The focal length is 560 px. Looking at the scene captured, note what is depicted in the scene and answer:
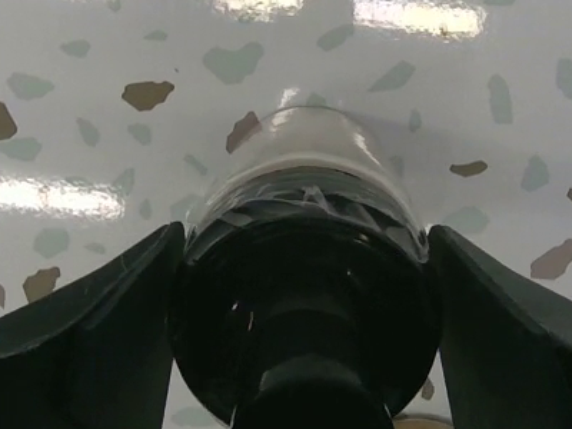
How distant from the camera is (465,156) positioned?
213mm

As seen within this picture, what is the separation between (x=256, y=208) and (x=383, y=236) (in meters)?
0.026

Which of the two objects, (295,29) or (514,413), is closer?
(514,413)

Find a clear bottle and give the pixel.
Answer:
[302, 156]

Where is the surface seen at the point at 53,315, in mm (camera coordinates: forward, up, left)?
(91, -16, 36)

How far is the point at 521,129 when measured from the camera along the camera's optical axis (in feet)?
0.683

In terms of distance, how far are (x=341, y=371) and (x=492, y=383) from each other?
0.092ft

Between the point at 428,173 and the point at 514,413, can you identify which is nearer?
the point at 514,413

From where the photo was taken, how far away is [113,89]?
0.211 metres

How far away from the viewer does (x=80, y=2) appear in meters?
0.202

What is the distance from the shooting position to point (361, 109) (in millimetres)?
209

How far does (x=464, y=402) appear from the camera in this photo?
0.113 meters

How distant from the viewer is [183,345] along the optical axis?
11.8cm

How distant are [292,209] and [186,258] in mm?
25

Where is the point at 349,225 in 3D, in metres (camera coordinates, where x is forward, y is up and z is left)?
(0.108, -0.002, -0.012)

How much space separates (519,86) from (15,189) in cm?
19.9

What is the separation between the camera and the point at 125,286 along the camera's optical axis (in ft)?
0.344

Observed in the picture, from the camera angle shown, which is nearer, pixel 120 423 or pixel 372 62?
pixel 120 423
